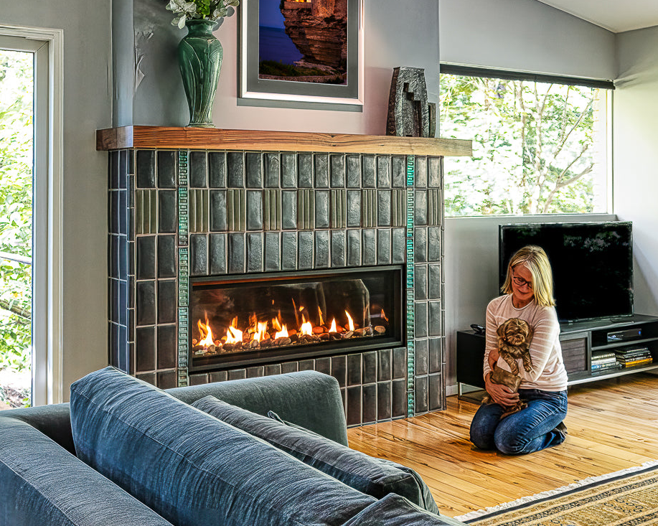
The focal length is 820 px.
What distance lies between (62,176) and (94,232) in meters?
0.31

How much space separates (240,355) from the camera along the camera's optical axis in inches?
166

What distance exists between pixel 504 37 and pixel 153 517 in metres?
4.69

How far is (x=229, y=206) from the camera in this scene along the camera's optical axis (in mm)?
4053

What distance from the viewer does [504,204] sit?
554cm

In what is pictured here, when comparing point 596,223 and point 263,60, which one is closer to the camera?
point 263,60

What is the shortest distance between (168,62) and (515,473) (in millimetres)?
2510

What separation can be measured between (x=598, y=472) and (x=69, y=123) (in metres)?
2.94

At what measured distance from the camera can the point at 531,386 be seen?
4141 millimetres

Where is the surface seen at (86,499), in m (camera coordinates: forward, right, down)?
(1.48, -0.43, 0.42)

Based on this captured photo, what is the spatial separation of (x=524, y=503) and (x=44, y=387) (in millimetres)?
2298

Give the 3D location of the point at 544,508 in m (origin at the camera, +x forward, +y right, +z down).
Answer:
(3.27, 0.86, 0.98)

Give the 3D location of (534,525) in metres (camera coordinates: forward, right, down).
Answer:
(3.09, 0.77, 0.99)

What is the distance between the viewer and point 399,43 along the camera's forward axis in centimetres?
467

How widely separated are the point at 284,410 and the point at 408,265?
2323 mm

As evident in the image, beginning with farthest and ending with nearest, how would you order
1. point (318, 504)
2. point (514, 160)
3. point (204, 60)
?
point (514, 160), point (204, 60), point (318, 504)

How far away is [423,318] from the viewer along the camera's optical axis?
476 cm

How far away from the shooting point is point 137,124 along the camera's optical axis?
386 cm

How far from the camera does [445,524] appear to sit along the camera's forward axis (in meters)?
1.13

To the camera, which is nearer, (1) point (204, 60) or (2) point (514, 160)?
(1) point (204, 60)

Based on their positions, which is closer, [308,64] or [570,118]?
[308,64]

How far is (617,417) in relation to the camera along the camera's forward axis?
15.3 feet

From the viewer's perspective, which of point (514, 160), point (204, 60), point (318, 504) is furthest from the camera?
point (514, 160)
